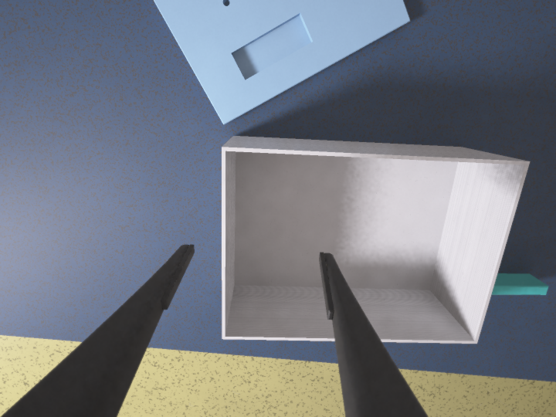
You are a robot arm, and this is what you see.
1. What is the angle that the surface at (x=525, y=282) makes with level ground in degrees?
89
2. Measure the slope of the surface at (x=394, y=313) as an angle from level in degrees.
90
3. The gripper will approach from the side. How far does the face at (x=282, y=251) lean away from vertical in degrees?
90
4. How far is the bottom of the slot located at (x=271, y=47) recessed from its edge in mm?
6
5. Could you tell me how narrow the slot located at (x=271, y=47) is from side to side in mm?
18
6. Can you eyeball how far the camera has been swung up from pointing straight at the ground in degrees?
18
